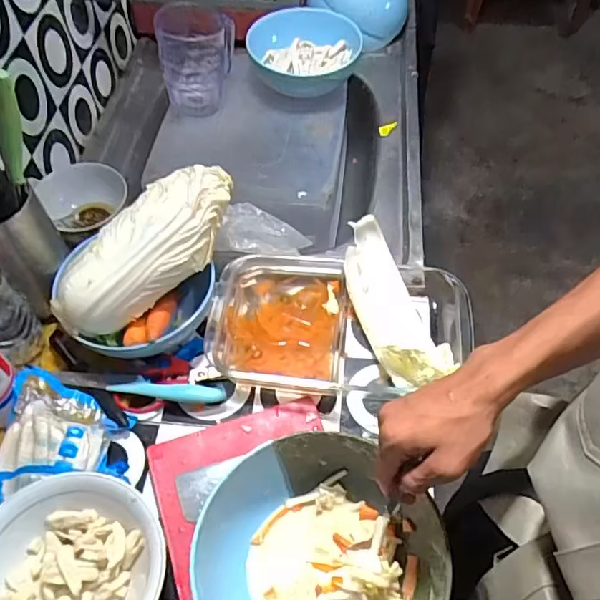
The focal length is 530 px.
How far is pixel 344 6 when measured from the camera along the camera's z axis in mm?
914

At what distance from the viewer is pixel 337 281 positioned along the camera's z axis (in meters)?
0.635

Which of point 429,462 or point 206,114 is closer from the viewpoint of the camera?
point 429,462

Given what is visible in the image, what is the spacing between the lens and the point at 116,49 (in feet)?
2.773

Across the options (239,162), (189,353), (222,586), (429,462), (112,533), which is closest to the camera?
(429,462)

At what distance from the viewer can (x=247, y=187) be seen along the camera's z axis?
0.710 m

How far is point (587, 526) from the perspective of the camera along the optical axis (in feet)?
1.022

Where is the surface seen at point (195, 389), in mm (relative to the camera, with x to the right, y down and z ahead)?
(-112, 97, 569)

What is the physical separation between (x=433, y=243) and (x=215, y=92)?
1.110m

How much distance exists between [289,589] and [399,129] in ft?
2.172

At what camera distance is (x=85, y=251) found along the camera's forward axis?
556 millimetres

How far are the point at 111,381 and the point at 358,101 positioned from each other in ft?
1.948

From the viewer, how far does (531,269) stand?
5.611ft

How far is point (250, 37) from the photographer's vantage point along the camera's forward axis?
0.789m

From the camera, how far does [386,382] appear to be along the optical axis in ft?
1.948

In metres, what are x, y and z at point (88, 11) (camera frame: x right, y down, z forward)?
(-0.281, -0.382, 0.746)

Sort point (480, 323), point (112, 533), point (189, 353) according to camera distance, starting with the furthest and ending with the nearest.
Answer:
point (480, 323)
point (189, 353)
point (112, 533)

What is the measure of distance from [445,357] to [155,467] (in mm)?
328

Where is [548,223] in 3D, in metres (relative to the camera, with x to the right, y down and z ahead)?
(0.865, -0.261, 1.844)

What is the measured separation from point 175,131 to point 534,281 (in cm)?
131.7

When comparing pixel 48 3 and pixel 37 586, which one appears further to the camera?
pixel 48 3

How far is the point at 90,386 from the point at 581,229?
1742 mm

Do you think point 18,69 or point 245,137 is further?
point 245,137
